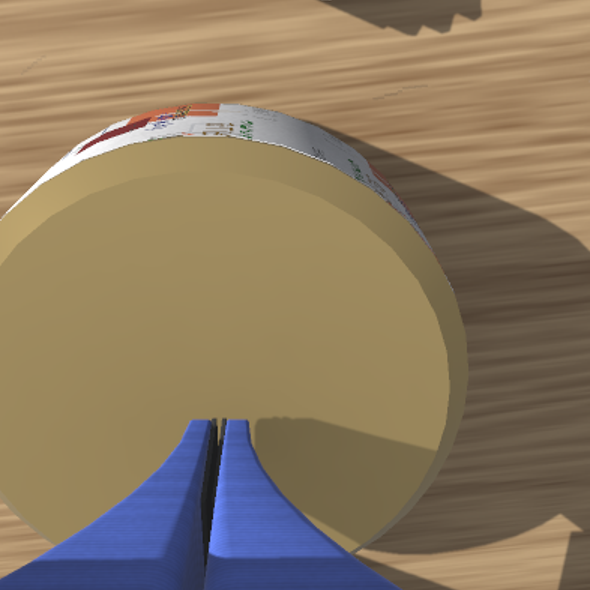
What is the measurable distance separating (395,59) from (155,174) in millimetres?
53

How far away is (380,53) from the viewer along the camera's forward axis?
136 mm

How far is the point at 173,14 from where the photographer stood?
132 millimetres

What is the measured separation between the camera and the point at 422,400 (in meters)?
0.12

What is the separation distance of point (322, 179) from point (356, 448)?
0.150 ft

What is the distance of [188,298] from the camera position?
0.12 meters

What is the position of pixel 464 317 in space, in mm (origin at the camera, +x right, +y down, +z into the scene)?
(35, 5, 158)

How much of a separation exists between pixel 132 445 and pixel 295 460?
27mm

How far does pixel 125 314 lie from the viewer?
11.7cm

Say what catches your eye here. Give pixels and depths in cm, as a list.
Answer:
- can [209, 322]: 11.8 cm

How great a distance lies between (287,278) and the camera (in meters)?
0.12

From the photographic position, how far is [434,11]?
0.13m

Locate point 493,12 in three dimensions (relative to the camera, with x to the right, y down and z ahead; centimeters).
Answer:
(3.5, -4.9, 13.4)

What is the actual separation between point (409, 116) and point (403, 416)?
0.06 metres

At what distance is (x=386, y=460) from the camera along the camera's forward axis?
0.13 m
